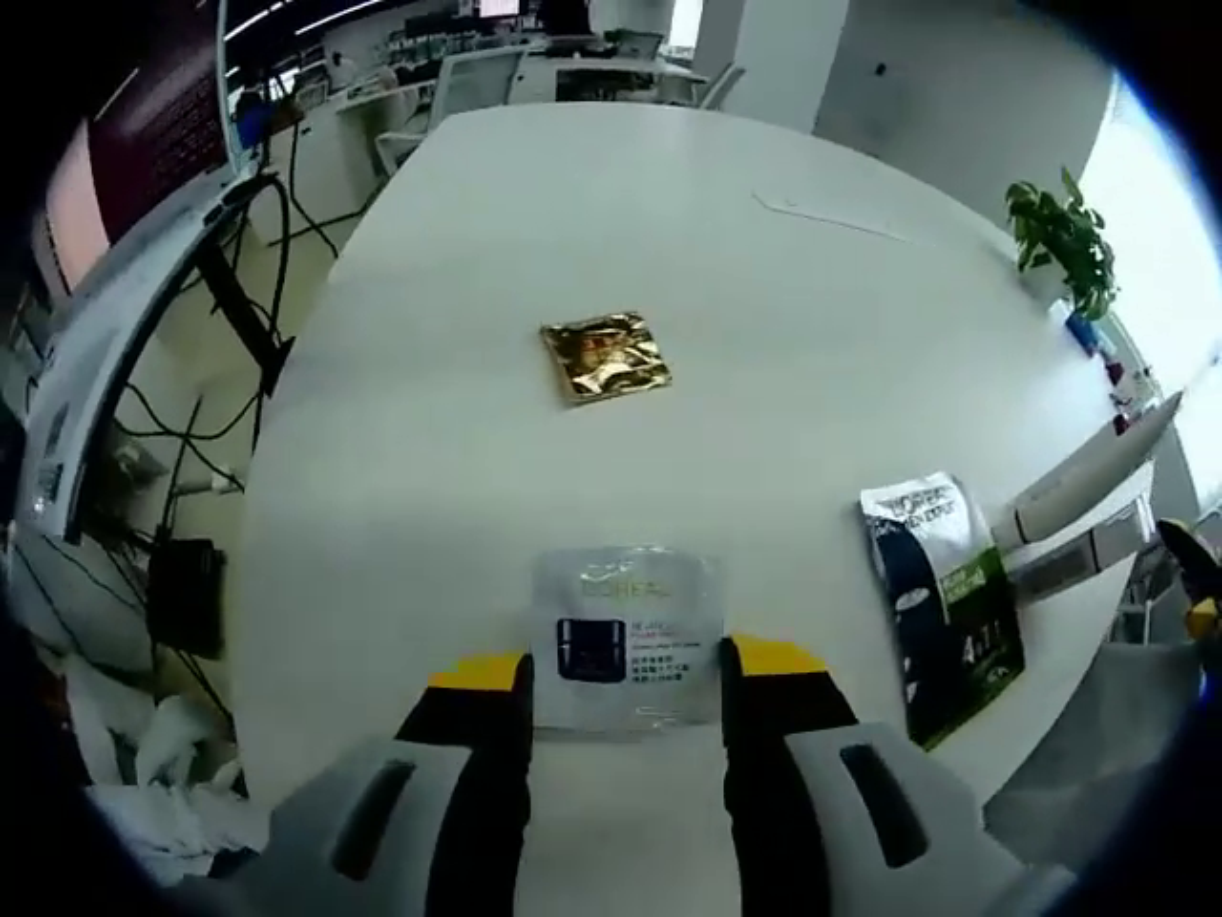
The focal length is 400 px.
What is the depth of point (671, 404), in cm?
21.7
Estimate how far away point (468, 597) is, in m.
0.159
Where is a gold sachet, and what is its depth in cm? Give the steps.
Position in the image: (608, 358)
Endpoints: (558, 366), (655, 345)
Size in pixels = √((655 - 558)² + (366 - 345)²) = 99 px
True size ≈ 5.9 cm
Distance from the camera = focal length × true size / size in pixels = 400 × 5.9 / 99 = 23.8 cm
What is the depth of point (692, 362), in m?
0.234
